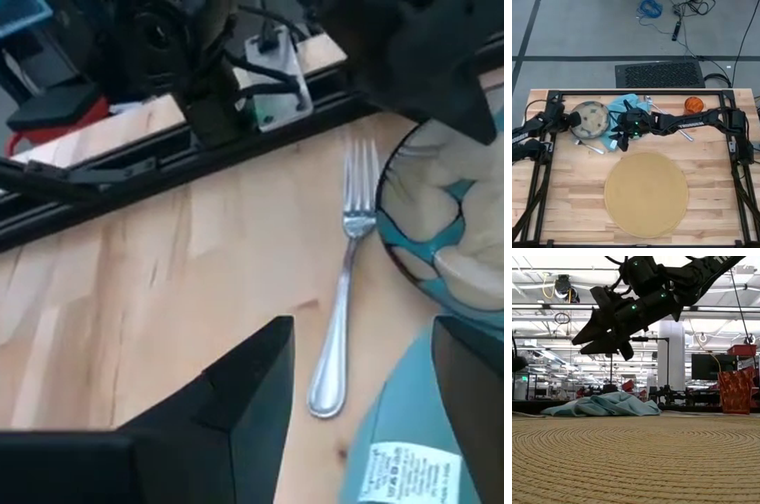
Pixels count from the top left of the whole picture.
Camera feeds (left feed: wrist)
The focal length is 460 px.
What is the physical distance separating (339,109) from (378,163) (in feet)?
0.240

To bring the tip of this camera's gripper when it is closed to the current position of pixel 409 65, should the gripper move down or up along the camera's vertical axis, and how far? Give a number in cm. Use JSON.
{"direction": "up", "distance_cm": 11.1}

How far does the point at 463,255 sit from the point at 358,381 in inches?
3.89

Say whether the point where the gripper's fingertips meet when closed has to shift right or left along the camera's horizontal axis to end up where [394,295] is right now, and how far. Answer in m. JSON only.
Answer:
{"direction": "right", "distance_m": 0.059}

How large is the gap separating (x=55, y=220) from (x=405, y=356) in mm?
358

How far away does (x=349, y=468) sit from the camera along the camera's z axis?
0.203m

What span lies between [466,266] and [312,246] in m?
0.108

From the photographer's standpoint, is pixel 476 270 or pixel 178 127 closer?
pixel 476 270

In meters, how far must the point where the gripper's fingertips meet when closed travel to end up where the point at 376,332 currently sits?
0.159

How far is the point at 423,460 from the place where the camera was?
176mm

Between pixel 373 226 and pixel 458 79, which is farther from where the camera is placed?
pixel 373 226

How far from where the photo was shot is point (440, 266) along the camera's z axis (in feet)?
0.823

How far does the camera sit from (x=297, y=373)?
0.855 feet

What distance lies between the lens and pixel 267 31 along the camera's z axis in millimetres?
502

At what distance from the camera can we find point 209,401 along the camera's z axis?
66mm

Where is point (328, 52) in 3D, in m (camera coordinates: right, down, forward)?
(0.083, -0.214, 0.481)

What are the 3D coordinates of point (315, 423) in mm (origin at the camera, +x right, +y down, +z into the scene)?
(34, 91, 237)

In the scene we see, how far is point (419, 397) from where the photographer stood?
0.199 metres

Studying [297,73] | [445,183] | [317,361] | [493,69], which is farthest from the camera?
[297,73]

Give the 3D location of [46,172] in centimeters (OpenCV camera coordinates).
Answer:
(-17.8, -7.0, 43.2)

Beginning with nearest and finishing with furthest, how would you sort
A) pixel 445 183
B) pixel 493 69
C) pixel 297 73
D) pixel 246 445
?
pixel 246 445 < pixel 445 183 < pixel 493 69 < pixel 297 73

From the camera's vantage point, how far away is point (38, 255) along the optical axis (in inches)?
17.73

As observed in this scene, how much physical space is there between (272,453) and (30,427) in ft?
0.961

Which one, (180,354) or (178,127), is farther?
(178,127)

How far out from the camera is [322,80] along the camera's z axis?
1.373ft

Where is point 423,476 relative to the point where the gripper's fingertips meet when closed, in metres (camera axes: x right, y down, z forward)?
(0.041, 0.070, 0.066)

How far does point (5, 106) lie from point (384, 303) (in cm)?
329.3
